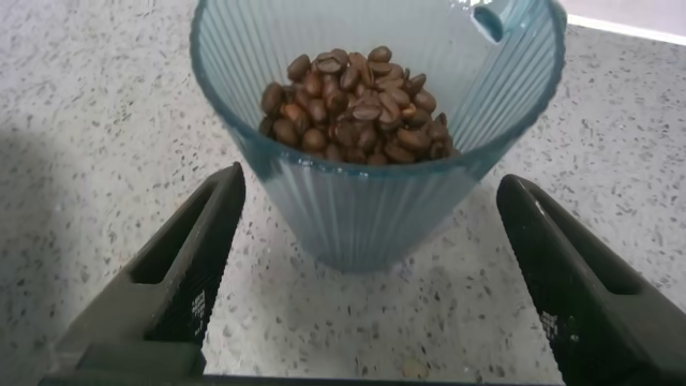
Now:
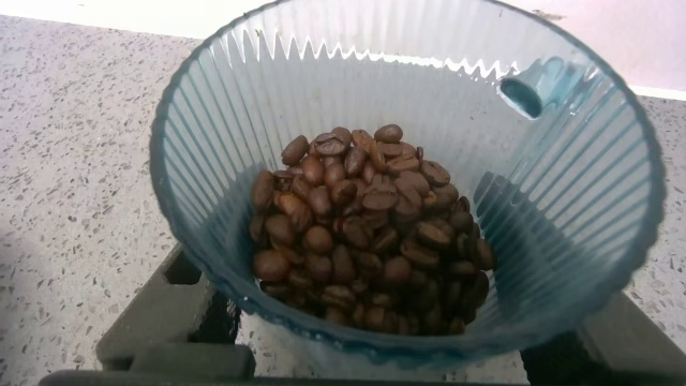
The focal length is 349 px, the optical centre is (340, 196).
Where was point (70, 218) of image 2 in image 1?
[94, 123]
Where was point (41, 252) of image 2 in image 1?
[72, 151]
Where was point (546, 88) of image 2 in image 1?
[506, 15]
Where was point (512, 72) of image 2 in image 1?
[483, 1]
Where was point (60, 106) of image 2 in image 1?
[74, 18]
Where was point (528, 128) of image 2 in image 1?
[492, 51]
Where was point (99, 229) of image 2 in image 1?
[120, 134]
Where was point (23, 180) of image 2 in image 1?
[48, 87]
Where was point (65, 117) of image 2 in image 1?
[80, 29]
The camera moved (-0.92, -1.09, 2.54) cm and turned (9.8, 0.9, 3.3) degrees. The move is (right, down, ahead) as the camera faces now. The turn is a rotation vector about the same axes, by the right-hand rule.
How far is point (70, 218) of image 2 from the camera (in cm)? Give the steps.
Match in image 1: (94, 123)
Lens distortion: small
With the camera's turn undone = (94, 123) rotated by (-9.8, -0.9, -3.3) degrees = (88, 197)
Disparity in y = 197 − 218 = -21 px
Pixels from centre = 197 − 196 = 1 px
Depth = (focal length × move down − pixels from centre × move ahead) ÷ disparity = (349 × (-1.09) − 1 × 2.54) ÷ (-21) = (-380.41 − 2.54) ÷ (-21) = -382.95 ÷ (-21) = 18.2 cm
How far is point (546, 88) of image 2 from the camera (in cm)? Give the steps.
Match in image 1: (506, 15)
Lens distortion: small
With the camera's turn undone = (506, 15) rotated by (-9.8, -0.9, -3.3) degrees = (480, 78)
Disparity in x = 480 − 546 = -66 px
Pixels from centre = 480 − 340 = 140 px
Depth = (focal length × move right − pixels from centre × move ahead) ÷ disparity = (349 × (-0.92) − 140 × 2.54) ÷ (-66) = (-321.08 − 355.6) ÷ (-66) = -676.68 ÷ (-66) = 10.3 cm
